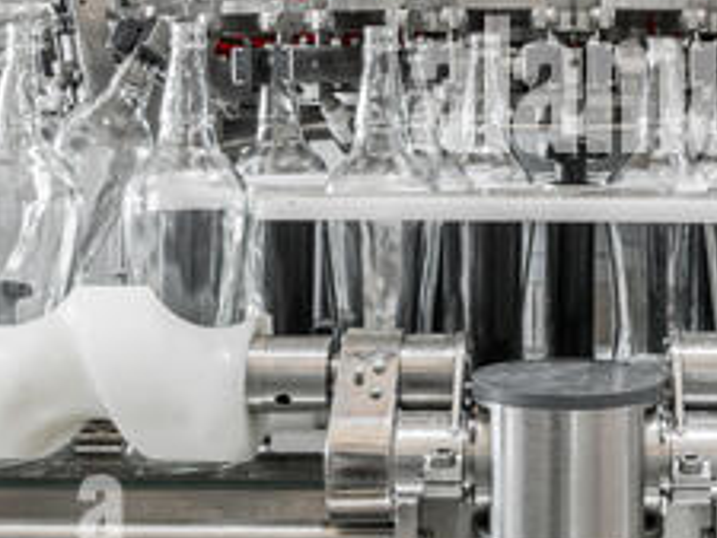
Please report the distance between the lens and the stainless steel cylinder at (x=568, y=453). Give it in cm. 81.9 centimetres
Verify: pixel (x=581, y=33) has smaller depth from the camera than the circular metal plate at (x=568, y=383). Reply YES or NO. NO
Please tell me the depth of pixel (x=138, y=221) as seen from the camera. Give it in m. 1.086 metres
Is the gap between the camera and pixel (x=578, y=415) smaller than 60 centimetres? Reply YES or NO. NO
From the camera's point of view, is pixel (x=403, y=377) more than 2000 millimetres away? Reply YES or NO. NO
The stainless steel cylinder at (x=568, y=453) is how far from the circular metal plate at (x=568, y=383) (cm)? 4.2 centimetres
